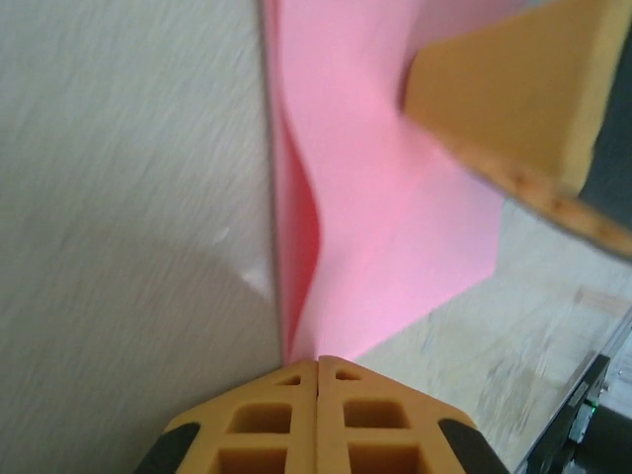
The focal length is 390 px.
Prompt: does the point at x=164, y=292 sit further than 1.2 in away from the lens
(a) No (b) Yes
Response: (b)

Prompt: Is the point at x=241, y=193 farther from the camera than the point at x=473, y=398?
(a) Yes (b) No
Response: (b)

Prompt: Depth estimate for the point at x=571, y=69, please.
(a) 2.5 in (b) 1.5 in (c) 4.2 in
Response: (a)

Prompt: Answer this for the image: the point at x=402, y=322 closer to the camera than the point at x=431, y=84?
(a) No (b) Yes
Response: (a)

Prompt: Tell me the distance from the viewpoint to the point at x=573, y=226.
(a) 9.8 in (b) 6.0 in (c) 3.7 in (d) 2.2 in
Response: (c)

